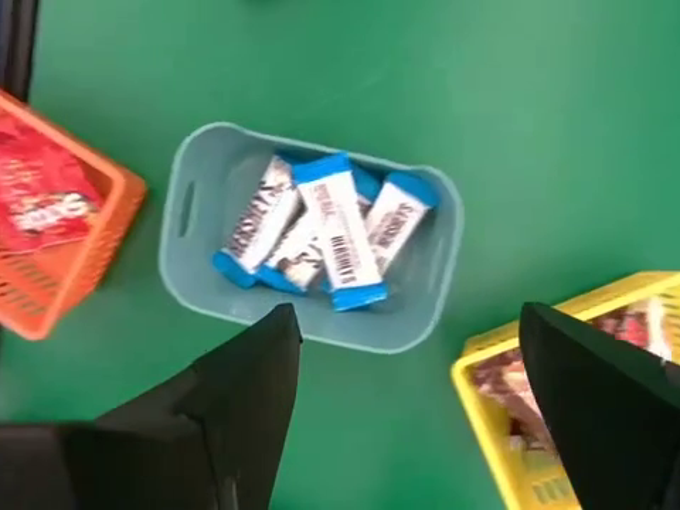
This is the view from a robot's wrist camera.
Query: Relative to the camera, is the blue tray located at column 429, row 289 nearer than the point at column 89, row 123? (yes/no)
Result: Yes
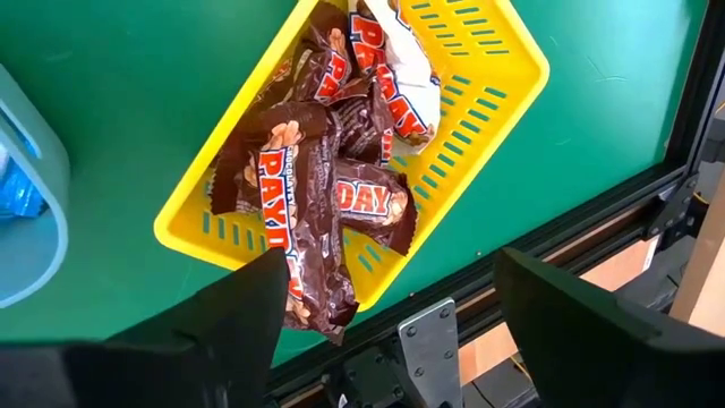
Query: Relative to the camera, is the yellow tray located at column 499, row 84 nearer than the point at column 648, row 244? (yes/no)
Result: Yes
